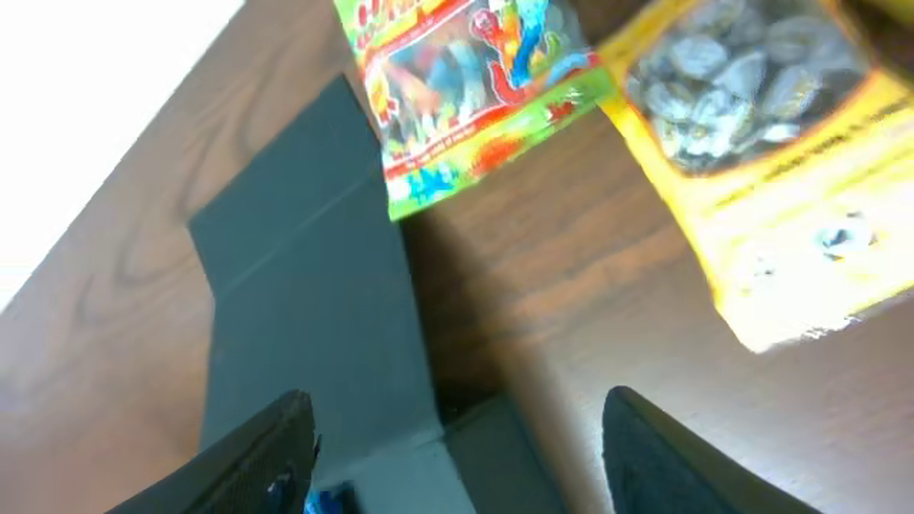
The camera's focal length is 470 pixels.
If the robot picked up the gummy packet at pixel [471, 99], it would carry it to the lid at pixel [316, 299] by moving it to the left in the frame.
The way the gummy packet at pixel [471, 99] must go, vertically in the frame, to land at the lid at pixel [316, 299] is down.
